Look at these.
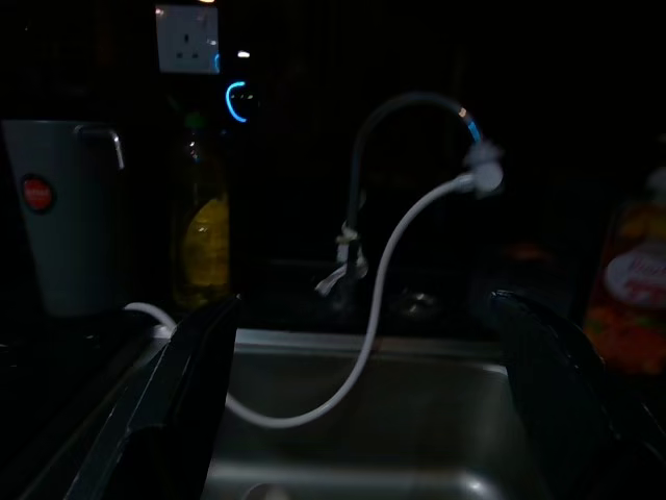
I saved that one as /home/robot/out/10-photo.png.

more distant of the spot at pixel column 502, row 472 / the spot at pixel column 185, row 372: The spot at pixel column 502, row 472
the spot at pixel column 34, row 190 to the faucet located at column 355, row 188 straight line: 36.8 centimeters
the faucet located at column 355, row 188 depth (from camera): 53.0 centimeters
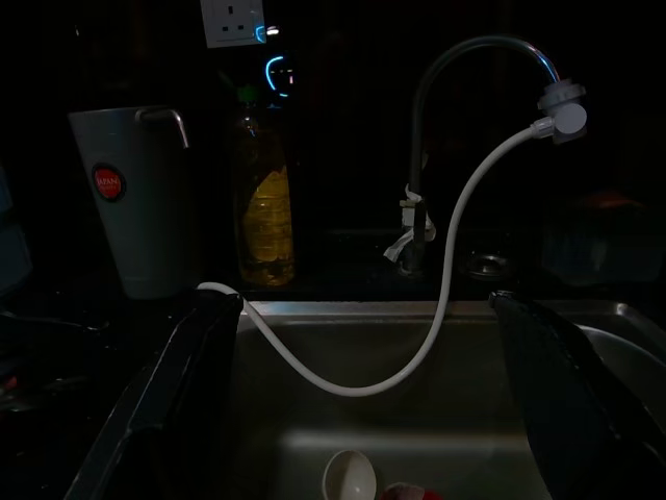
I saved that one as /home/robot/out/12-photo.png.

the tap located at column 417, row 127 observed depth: 49.9 centimeters
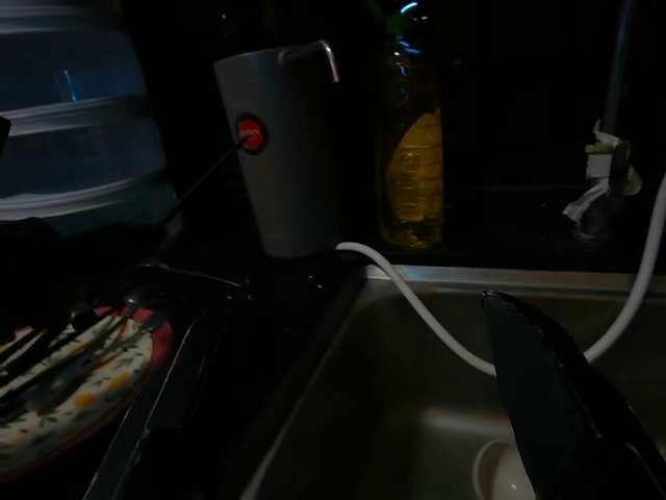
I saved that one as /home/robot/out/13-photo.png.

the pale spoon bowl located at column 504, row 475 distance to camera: 42.6 centimeters
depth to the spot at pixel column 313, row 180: 48.5 centimeters
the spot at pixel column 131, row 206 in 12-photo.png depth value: 49.3 centimeters
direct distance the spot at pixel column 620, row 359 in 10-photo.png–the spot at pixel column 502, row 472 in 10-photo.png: 19.4 centimeters
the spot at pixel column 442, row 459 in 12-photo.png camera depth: 53.6 centimeters
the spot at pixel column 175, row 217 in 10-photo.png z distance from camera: 55.5 centimeters
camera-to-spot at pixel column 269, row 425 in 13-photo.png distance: 30.4 centimeters
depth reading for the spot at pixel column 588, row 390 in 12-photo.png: 7.0 centimeters
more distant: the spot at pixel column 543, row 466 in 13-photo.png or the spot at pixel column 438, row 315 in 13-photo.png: The spot at pixel column 438, row 315 in 13-photo.png
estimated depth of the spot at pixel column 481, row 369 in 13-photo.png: 43.5 centimeters
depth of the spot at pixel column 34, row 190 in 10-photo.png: 46.9 centimeters
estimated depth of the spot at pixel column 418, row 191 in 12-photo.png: 53.0 centimeters
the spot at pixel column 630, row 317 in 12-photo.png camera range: 48.8 centimeters
